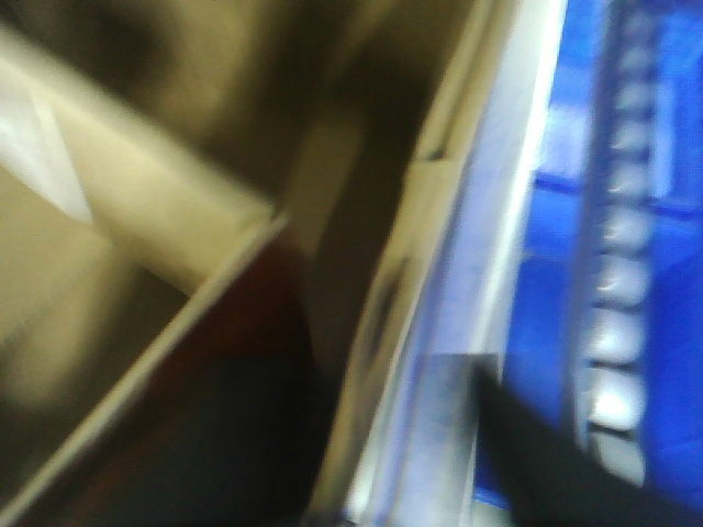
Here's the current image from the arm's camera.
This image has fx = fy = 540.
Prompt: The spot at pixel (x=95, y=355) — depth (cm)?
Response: approx. 25.1 cm

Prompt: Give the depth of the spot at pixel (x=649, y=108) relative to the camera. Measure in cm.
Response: approx. 41.1 cm

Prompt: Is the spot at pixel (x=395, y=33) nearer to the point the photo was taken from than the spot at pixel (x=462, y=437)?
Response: no

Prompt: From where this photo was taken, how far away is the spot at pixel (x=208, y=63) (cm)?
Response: approx. 32.2 cm

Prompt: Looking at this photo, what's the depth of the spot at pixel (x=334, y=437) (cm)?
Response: approx. 11.0 cm

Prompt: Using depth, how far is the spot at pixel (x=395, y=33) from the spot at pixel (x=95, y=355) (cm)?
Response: approx. 21.9 cm

